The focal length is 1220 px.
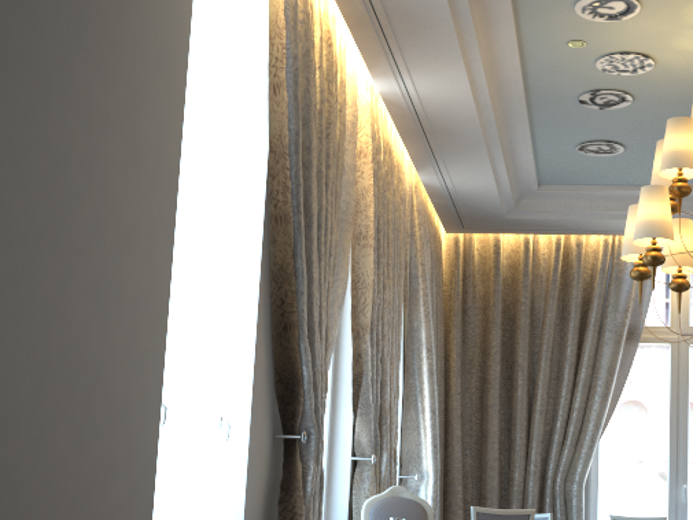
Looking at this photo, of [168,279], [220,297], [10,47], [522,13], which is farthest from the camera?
[522,13]

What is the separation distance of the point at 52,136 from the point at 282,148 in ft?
8.71

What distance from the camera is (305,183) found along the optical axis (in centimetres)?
702

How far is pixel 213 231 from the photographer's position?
6.78 metres

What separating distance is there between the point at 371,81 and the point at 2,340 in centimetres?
585

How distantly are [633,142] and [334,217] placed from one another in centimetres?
387

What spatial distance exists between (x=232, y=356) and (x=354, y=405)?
8.98ft

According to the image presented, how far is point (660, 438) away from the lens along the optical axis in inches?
741

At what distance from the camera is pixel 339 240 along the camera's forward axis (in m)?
8.20

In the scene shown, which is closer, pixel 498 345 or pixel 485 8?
pixel 485 8

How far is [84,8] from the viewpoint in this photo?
4.42 metres

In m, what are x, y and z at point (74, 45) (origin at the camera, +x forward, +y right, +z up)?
(4.34, -0.93, 0.73)

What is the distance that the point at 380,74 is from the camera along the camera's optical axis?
28.2 feet

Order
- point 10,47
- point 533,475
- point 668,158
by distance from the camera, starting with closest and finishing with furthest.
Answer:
point 10,47 < point 668,158 < point 533,475

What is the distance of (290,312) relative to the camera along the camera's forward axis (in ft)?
22.4

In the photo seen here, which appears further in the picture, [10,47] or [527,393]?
[527,393]

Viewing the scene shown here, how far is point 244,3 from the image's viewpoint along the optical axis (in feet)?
23.1

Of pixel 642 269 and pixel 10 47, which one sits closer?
pixel 10 47

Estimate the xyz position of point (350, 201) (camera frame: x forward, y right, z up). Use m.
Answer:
(8.35, 0.03, 0.40)

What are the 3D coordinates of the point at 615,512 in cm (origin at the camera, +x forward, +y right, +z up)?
(1870, 422, -397)

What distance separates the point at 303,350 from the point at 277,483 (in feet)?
2.73

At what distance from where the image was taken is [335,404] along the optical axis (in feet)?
30.6

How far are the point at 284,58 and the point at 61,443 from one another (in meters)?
3.09
